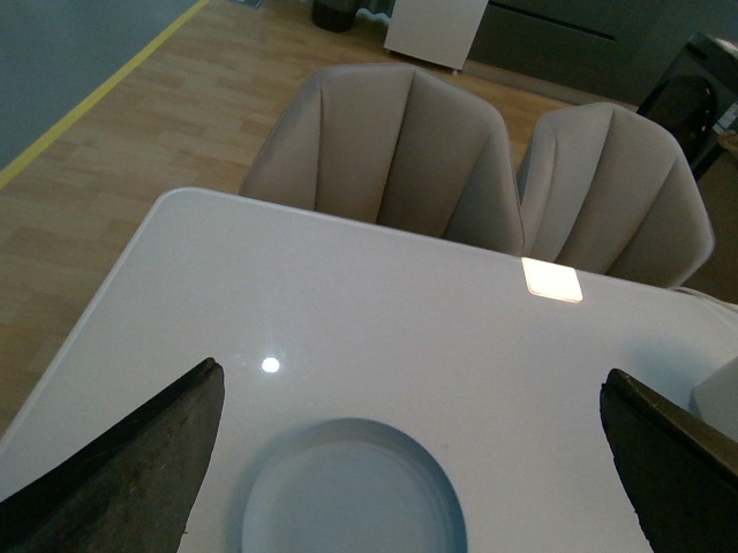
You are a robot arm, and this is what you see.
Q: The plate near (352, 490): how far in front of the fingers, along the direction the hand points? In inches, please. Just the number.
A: 7.9
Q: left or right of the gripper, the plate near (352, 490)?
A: left
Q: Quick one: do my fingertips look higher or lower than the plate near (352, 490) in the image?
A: higher
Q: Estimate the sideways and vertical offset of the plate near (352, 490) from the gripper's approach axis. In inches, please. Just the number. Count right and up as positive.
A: [-0.9, -12.5]
